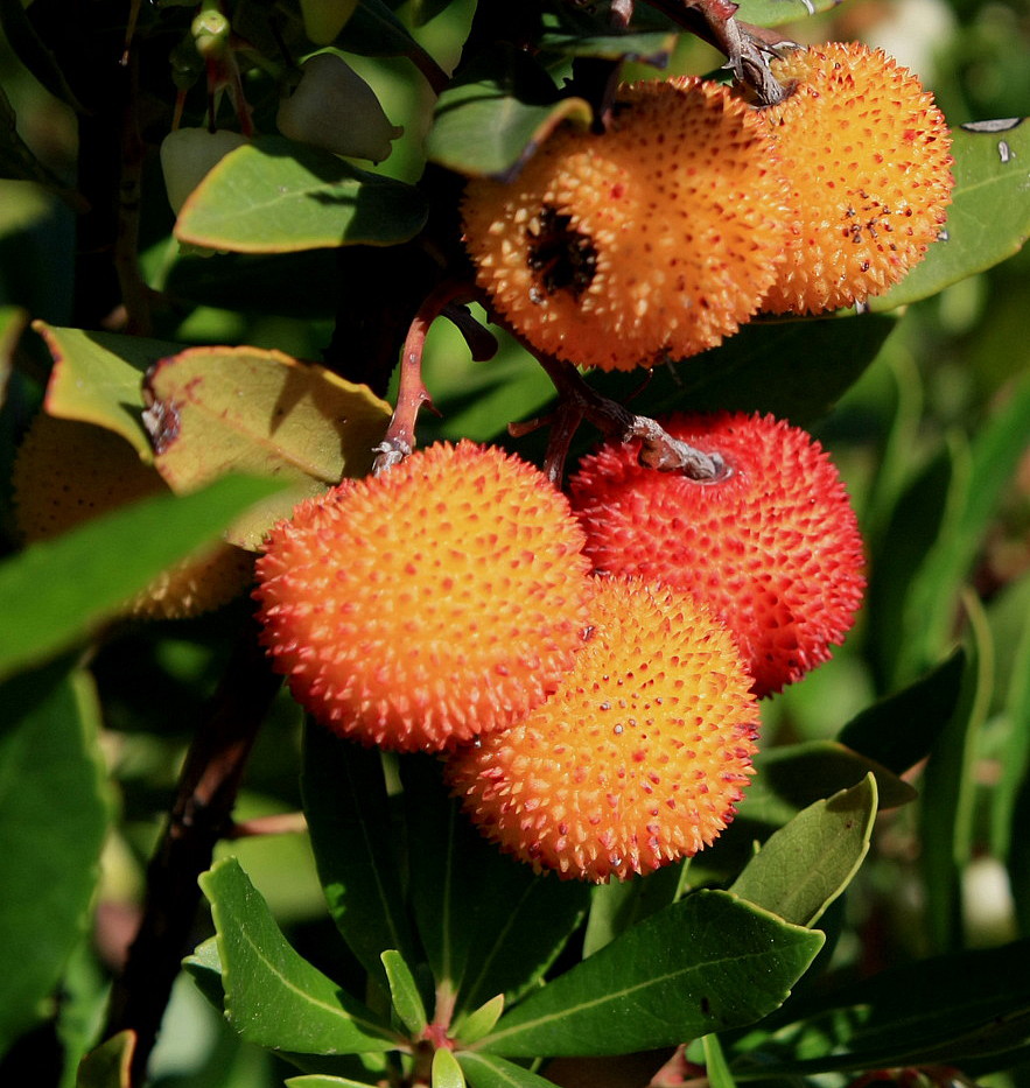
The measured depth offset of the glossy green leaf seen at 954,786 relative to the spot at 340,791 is 3 cm.
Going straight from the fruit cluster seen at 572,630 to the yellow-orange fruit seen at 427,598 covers 1 cm.
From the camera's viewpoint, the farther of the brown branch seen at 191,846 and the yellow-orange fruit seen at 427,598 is the brown branch.
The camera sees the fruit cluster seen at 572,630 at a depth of 13 cm.
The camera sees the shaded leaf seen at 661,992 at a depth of 14 cm.
